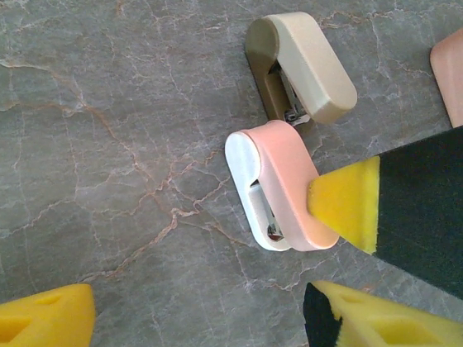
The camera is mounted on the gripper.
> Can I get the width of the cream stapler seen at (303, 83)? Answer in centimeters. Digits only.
4.3
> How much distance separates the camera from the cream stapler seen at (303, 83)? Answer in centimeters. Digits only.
15.8
